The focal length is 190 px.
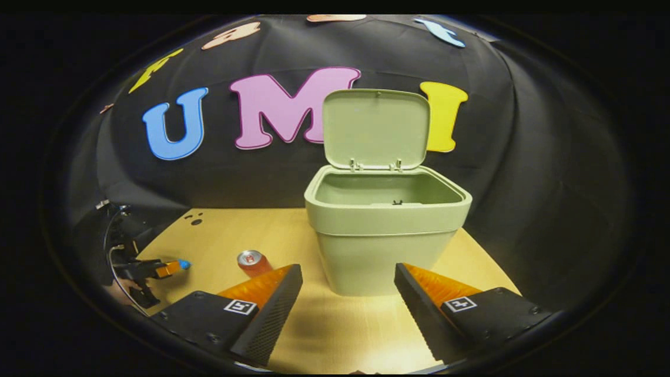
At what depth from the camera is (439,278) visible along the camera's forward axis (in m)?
0.099

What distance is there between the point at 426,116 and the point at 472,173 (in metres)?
0.486

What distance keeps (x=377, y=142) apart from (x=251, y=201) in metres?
0.595

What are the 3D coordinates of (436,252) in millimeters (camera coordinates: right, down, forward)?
(142, 100, 217)

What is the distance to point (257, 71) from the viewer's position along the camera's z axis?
383 millimetres

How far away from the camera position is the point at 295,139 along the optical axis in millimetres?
524

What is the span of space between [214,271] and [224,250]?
10.5 cm

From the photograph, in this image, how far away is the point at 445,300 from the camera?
0.236 feet

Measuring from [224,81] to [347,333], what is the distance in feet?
2.524

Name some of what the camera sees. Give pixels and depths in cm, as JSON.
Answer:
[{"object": "lid", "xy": [376, 128], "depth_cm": 32.8}, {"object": "bin", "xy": [384, 229], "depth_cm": 18.8}]

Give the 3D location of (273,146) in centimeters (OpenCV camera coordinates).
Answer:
(-19.0, -14.8, 53.7)

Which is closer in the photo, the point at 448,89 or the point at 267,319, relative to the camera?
the point at 267,319

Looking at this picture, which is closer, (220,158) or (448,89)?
(448,89)

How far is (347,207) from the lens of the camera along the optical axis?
0.587ft

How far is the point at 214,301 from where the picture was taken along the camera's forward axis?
64 mm

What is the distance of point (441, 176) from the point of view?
0.272 m

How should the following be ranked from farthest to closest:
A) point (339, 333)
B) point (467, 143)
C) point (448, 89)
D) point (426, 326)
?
point (467, 143)
point (448, 89)
point (339, 333)
point (426, 326)

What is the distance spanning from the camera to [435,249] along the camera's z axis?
21.2 cm
